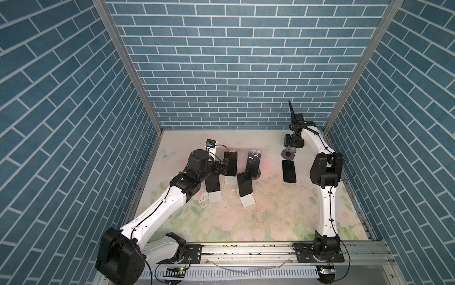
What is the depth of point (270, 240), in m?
0.80
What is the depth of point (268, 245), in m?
0.79
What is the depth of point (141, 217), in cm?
45.1
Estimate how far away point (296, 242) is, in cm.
77.6
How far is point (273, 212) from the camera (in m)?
0.87
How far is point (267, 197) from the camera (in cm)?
92.9
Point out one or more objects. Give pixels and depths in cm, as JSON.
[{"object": "phone on front white stand", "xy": [245, 190], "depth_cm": 88.6}, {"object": "white slotted cable duct", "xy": [310, 270], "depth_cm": 72.1}, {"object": "white stand", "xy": [231, 180], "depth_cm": 97.8}, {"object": "phone on dark round stand", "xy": [253, 161], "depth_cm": 95.2}, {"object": "aluminium base rail", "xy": [266, 260], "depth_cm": 74.5}]
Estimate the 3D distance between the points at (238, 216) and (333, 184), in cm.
46.0
